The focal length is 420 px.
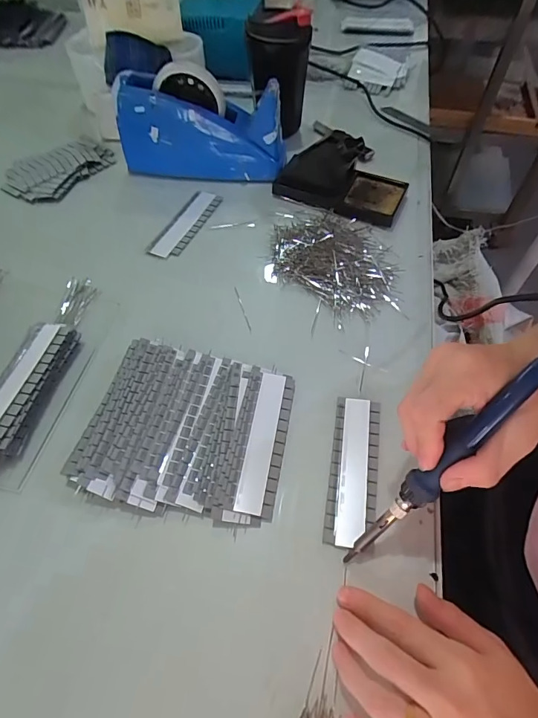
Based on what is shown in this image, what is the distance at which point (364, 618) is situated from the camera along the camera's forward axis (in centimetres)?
28.1

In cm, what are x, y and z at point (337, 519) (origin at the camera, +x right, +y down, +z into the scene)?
(5.3, 12.4, 32.7)

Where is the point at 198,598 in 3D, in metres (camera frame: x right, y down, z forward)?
(-0.062, 0.210, 0.371)

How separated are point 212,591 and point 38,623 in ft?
0.46

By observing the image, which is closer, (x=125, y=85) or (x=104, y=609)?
(x=104, y=609)

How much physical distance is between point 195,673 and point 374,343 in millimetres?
324

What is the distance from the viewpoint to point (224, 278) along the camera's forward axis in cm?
47.4

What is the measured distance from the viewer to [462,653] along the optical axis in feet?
0.84

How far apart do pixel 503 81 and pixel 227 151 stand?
1276 mm

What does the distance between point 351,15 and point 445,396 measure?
2.960ft

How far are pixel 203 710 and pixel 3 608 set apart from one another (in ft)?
0.57

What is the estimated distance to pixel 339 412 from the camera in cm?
38.0

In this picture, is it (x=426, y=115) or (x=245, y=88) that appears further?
(x=426, y=115)

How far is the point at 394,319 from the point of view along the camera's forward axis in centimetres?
44.0

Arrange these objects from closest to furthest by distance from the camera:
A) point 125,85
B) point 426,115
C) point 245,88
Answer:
point 125,85
point 245,88
point 426,115

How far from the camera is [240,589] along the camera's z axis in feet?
1.22

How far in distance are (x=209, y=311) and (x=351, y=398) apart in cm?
17.6

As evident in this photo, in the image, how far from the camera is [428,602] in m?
0.28

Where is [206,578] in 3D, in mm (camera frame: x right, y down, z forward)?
(-55, 196, 378)

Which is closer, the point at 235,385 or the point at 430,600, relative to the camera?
the point at 430,600

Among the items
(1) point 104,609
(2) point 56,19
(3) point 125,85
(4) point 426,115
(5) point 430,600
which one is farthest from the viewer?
(4) point 426,115

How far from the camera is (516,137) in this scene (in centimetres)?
134.6

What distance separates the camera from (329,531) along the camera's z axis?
1.058 ft
